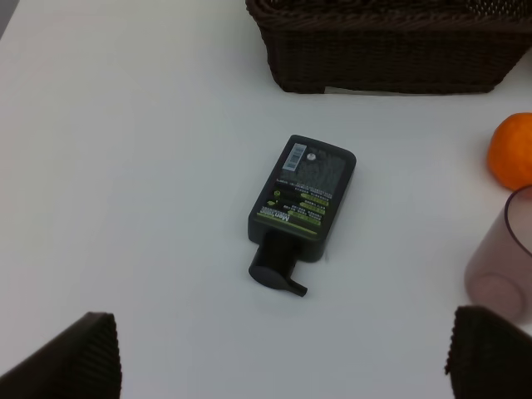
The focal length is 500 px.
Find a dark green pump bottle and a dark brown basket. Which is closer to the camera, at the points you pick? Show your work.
Dark green pump bottle: pixel (302, 200), depth ≈ 41.6 cm
Dark brown basket: pixel (391, 58), depth ≈ 49.1 cm
Compare the depths: 41.6 < 49.1
Answer: dark green pump bottle
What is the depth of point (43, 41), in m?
0.57
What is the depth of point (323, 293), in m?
0.41
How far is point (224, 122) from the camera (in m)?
0.51
